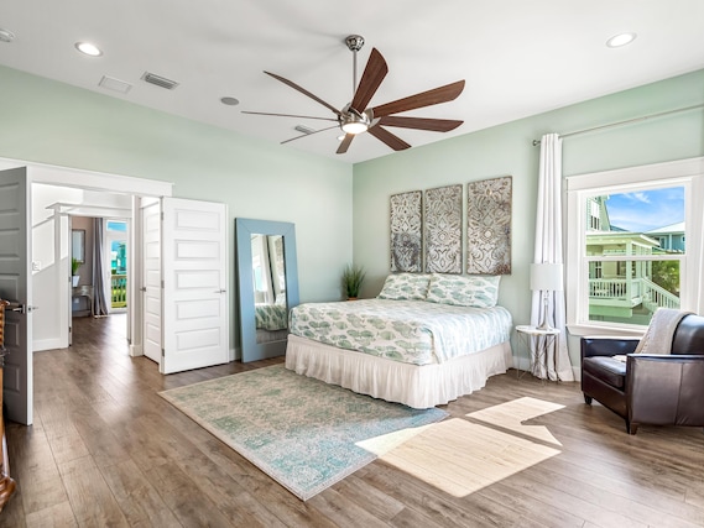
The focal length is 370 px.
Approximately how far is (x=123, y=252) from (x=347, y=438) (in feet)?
34.6

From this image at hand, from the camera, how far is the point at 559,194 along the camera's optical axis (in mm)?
4363

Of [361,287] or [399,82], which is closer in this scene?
[399,82]

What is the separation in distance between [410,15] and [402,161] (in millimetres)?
3331

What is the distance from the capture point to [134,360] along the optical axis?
5.06 m

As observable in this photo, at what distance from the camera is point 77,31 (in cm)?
292

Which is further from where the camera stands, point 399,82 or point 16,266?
point 399,82

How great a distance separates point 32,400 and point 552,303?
5395 millimetres

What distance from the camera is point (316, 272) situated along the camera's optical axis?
6257 mm

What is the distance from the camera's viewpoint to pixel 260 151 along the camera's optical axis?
18.0ft

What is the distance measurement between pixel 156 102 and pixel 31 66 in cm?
109

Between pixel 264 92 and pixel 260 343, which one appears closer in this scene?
pixel 264 92

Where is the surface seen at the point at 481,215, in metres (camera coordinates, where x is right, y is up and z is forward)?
(1.75, 0.65, 5.05)

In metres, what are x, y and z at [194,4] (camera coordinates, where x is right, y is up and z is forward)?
(-1.11, 1.84, 2.61)

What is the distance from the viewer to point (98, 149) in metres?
4.01

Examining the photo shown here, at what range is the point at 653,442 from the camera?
2.83 m

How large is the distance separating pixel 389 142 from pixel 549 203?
218 centimetres

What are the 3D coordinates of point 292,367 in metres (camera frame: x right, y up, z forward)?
(-0.74, -1.29, 4.59)

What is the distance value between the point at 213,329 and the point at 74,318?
6.32 metres

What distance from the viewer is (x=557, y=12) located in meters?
2.74

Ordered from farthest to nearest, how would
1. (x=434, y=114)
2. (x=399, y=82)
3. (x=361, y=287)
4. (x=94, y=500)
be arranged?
1. (x=361, y=287)
2. (x=434, y=114)
3. (x=399, y=82)
4. (x=94, y=500)

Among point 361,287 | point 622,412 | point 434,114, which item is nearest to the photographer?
point 622,412

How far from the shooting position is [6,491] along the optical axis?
78.4 inches
